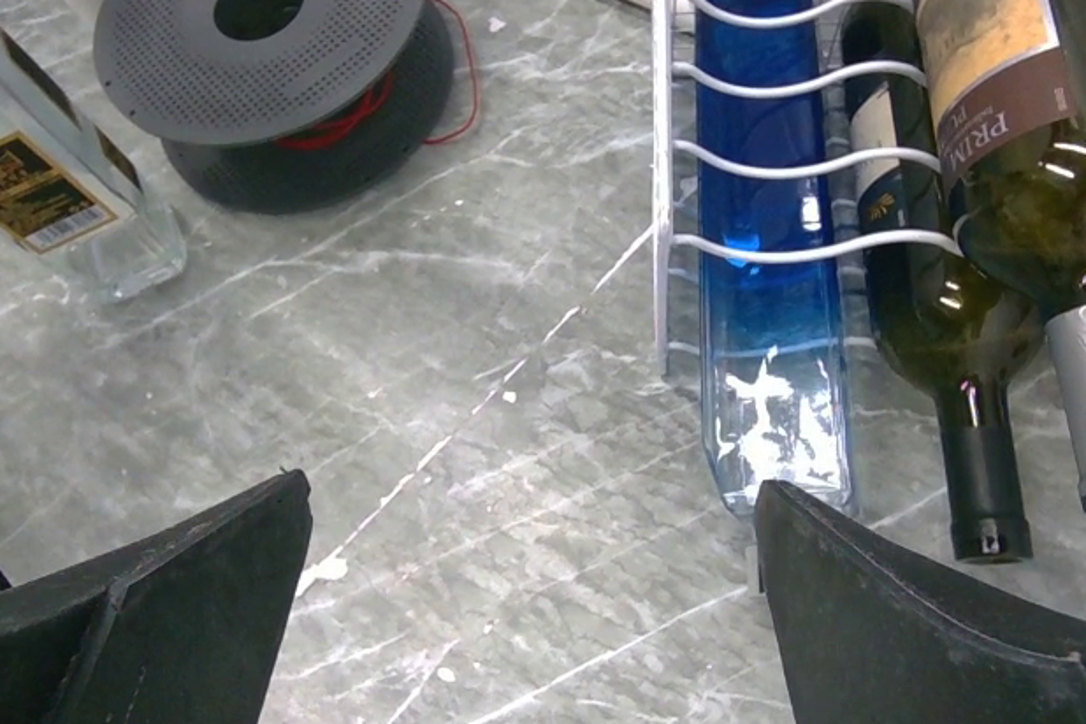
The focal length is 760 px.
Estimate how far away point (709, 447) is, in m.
0.32
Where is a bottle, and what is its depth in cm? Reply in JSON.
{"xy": [956, 324], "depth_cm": 32.9}
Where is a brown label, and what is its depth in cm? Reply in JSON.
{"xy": [991, 55], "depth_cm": 25.1}
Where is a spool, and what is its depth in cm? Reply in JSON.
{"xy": [283, 76], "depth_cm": 41.3}
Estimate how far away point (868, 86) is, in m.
0.37
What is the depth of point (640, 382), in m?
0.40
